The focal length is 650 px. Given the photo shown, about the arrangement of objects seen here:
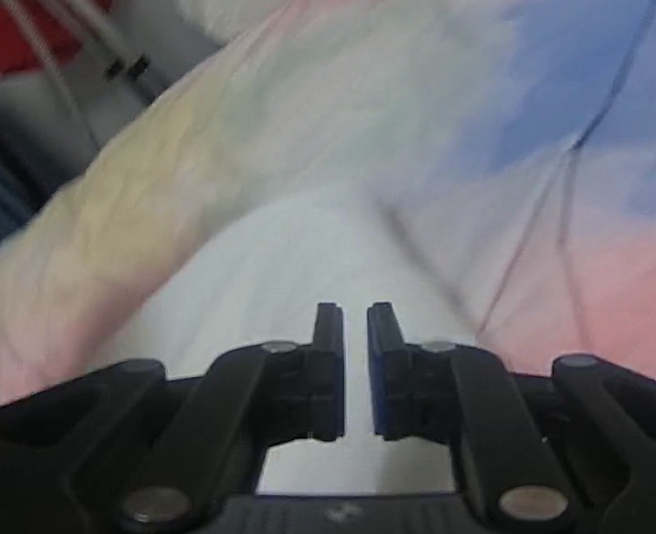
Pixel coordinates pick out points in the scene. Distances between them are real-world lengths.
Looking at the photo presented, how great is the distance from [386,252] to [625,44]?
176 millimetres

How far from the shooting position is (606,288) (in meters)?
0.246

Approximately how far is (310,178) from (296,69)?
0.447 ft

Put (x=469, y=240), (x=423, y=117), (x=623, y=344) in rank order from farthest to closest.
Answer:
(x=423, y=117), (x=469, y=240), (x=623, y=344)

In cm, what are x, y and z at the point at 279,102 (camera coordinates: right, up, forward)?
(-4.0, 13.2, 51.2)

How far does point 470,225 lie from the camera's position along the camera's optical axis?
31.2cm

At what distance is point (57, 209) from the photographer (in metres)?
0.699

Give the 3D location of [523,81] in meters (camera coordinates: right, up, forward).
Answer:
(0.111, 0.103, 0.343)

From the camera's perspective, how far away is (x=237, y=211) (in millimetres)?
478

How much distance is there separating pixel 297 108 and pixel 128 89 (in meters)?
1.286

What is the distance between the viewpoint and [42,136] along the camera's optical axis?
5.709ft

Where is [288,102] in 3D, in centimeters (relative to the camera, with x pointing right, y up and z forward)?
(-3.2, 13.0, 50.1)

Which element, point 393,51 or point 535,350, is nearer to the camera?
point 535,350

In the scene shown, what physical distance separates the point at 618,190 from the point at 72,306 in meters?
0.460

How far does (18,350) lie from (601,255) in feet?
1.710

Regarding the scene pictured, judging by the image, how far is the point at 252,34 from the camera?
0.608 m

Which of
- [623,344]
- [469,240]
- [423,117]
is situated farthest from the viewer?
[423,117]

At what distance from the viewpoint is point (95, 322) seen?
516 millimetres

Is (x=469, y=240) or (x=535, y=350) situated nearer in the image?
(x=535, y=350)

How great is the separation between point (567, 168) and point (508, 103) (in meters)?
0.068

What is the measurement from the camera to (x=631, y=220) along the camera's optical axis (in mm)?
257

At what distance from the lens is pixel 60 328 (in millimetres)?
544
